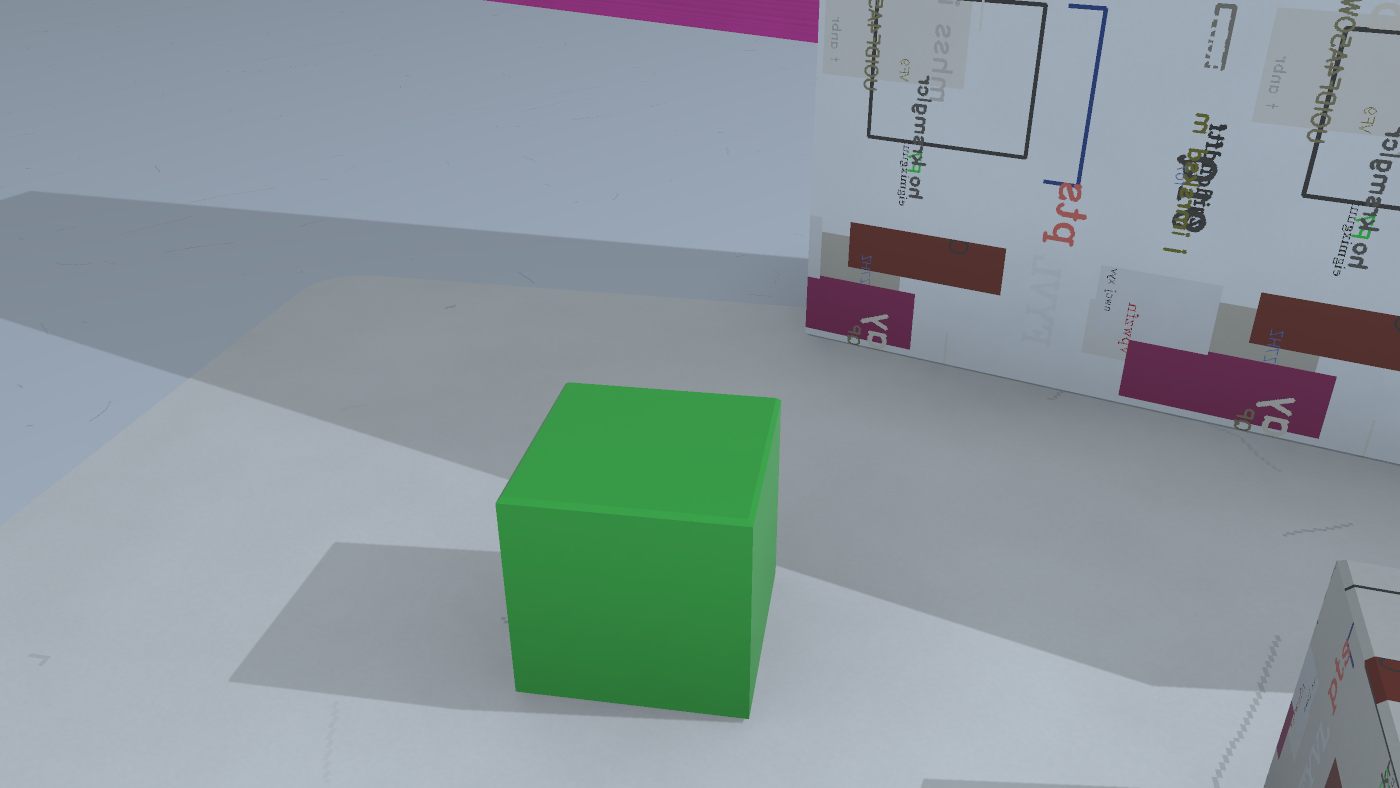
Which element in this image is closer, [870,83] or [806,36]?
[870,83]

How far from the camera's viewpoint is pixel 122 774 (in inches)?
6.23

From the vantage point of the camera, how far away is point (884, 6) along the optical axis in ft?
0.78

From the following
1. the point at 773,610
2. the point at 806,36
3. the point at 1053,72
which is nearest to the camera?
the point at 773,610

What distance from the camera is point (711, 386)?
10.22 inches

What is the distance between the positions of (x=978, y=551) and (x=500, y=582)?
85mm

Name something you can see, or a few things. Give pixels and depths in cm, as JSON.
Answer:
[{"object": "cube", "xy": [643, 548], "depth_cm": 15.5}]

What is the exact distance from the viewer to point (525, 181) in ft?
1.30

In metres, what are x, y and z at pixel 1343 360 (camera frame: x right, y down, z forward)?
(0.127, -0.007, 0.224)

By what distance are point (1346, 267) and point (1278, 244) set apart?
0.01 meters

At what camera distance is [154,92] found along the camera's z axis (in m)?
0.51

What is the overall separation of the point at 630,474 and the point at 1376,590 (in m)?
0.09

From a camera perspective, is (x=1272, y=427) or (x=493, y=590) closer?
(x=493, y=590)

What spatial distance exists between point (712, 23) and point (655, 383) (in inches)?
23.39

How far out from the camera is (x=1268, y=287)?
225 millimetres

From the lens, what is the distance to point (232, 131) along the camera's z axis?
454mm

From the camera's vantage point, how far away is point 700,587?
15.6 centimetres

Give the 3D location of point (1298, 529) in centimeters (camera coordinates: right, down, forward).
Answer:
(11.0, 2.5, 20.9)
